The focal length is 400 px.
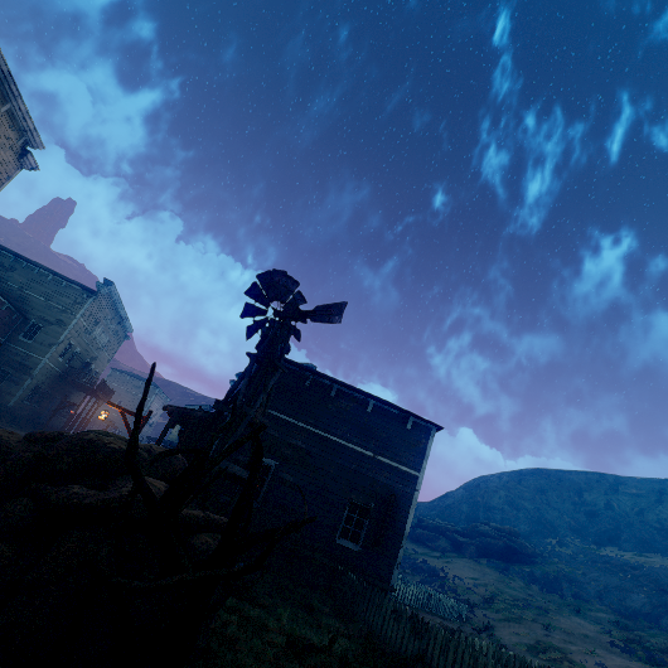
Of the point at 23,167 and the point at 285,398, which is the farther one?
the point at 23,167

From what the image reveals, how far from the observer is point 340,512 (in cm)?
1516

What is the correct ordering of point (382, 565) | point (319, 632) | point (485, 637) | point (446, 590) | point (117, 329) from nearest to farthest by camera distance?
point (319, 632)
point (382, 565)
point (485, 637)
point (446, 590)
point (117, 329)

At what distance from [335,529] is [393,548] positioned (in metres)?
2.26

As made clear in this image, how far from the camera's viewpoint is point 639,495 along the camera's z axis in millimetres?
60913

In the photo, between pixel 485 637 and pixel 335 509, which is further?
pixel 485 637

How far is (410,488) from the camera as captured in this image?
15.9 m

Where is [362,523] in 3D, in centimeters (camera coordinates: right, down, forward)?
(107, 712, 1528)

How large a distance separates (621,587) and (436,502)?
108 feet

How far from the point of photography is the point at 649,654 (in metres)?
26.4

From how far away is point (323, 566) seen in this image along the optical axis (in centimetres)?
1450

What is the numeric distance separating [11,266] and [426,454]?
34153 mm

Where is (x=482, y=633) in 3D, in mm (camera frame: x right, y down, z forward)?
(8683, 17511, 23838)

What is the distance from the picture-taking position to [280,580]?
1322 cm

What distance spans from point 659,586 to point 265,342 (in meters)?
49.9

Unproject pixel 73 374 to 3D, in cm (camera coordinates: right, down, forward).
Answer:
(-2355, 369, 3692)

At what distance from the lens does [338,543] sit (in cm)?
1475

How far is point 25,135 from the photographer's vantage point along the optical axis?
19.2 m

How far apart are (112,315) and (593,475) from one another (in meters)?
75.6

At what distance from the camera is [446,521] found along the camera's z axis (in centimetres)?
6061

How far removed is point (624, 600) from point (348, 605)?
40.8 meters

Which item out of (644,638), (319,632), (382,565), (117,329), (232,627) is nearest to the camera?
(232,627)

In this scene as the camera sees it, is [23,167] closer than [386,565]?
No
